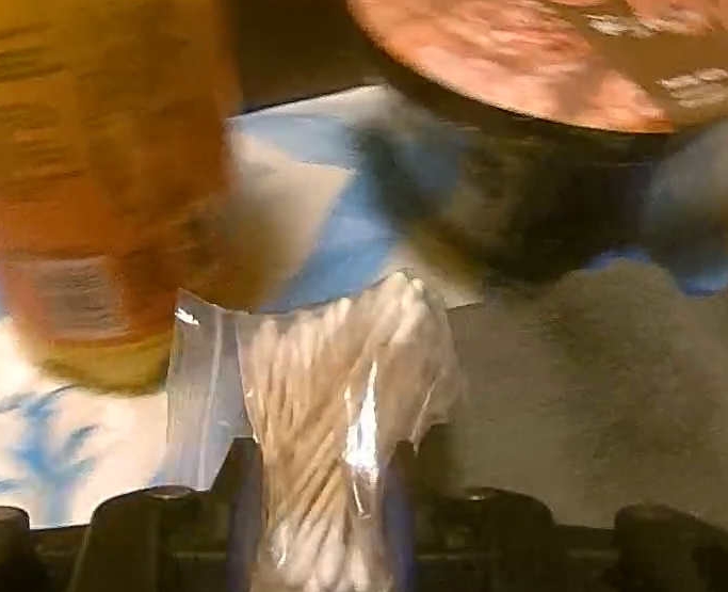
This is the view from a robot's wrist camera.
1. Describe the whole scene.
A clear plastic bag of cotton swabs is between the dark gripper's fingers at the bottom of the view. Behind it are a blurry orange container on the left and a dark item with a round pinkish top at the upper right. They are above a white and blue patterned surface, with a greyish area on the right.
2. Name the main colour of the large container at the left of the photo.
Orange
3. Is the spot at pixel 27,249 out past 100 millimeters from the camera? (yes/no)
Yes
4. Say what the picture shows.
A gripper's view of a clear bag of cotton swabs, with an orange container and a round-topped item behind it on a blue and white patterned surface.
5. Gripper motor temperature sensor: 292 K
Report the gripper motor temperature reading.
292 K
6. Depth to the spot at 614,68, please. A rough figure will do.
I'd estimate 205 millimeters.
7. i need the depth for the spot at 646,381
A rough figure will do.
It's about 212 millimeters away.
